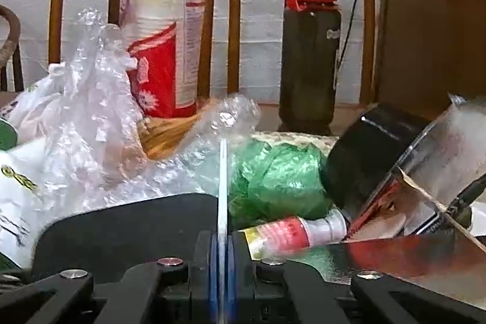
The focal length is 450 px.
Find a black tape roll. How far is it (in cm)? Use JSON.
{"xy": [370, 148], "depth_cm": 24.5}
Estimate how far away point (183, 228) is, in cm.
17.2
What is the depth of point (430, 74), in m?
1.064
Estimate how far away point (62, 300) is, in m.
0.075
